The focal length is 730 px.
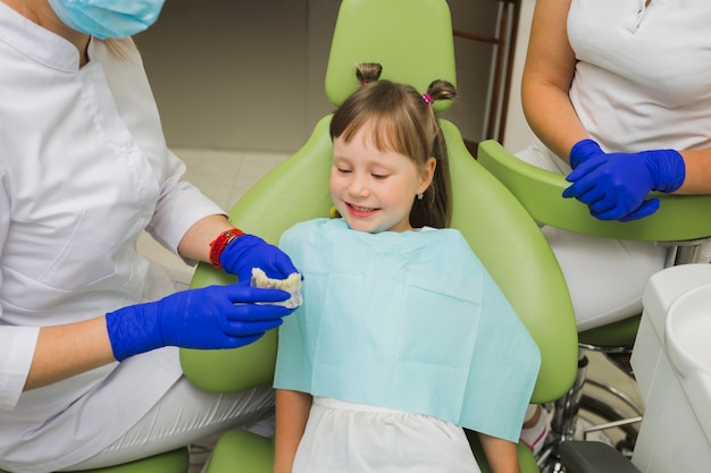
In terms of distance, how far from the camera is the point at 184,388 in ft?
3.96

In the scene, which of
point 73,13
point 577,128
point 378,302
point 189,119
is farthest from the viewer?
point 189,119

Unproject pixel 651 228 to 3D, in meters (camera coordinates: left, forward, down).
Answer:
(-0.50, 1.24, -0.01)

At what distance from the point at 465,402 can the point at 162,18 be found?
247cm

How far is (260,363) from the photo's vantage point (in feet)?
3.98

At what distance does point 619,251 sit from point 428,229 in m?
0.37

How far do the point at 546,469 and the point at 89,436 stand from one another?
1084mm

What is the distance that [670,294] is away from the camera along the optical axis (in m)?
0.93

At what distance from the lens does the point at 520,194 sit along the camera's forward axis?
50.9 inches

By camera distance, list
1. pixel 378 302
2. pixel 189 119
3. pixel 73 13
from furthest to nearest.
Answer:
pixel 189 119, pixel 378 302, pixel 73 13

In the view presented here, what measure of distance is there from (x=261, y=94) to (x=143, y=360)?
2243mm

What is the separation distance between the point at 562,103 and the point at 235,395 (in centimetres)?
83

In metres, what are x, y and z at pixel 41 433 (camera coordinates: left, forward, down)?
(0.47, 1.10, 0.30)

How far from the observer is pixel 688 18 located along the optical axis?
1.25 metres

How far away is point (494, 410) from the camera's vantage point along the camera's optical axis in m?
1.14

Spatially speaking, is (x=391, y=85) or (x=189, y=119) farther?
(x=189, y=119)

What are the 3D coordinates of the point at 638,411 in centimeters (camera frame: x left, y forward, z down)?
(-76, 198, 47)

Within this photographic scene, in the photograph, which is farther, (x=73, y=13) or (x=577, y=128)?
(x=577, y=128)

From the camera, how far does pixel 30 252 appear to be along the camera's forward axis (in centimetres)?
102

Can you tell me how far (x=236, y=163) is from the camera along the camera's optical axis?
3234 mm

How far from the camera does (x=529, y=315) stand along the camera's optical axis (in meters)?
1.20

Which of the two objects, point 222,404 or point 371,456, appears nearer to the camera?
point 371,456

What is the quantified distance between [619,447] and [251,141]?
215 centimetres
